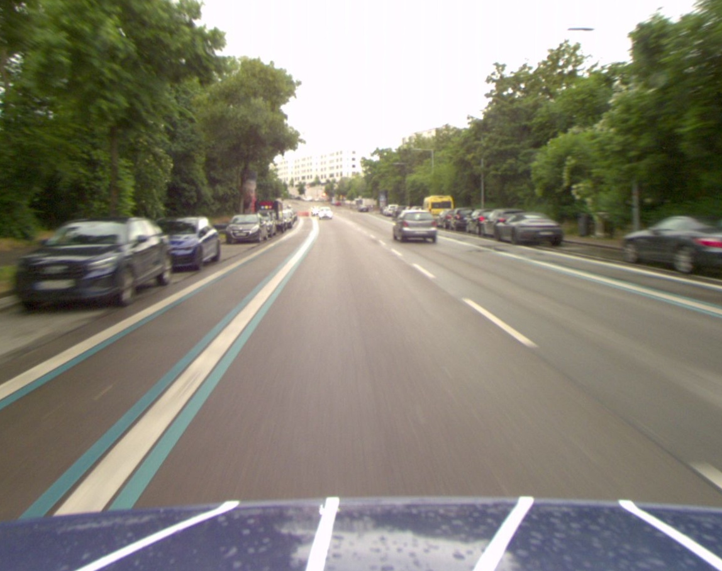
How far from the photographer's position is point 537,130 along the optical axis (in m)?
35.5

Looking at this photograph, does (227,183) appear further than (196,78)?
Yes

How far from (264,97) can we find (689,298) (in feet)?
129

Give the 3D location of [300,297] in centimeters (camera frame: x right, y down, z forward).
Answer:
(-116, 18, 1072)

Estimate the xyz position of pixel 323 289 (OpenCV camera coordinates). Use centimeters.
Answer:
(-80, 3, 1172)

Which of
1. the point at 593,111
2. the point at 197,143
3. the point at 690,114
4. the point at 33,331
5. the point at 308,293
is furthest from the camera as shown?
the point at 197,143

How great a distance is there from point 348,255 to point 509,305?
31.8ft

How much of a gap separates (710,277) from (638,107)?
697 centimetres

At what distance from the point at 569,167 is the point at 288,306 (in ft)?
55.3

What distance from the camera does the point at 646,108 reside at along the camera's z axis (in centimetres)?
1797

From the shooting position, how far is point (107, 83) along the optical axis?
1546 cm

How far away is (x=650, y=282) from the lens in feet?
40.0

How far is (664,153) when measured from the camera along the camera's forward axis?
22.0 m

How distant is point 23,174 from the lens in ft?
70.2

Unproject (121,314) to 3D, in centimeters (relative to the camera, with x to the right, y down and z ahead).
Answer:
(-403, 45, 948)

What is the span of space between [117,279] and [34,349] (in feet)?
6.91

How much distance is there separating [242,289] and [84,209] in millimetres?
19962

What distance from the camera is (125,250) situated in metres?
9.93

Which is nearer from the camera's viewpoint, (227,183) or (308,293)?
(308,293)

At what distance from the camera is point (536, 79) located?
4177 cm

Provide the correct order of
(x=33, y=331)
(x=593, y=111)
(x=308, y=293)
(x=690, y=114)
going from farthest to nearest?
(x=593, y=111) → (x=690, y=114) → (x=308, y=293) → (x=33, y=331)

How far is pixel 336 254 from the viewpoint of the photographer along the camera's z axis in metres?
19.9

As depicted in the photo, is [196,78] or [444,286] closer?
[444,286]
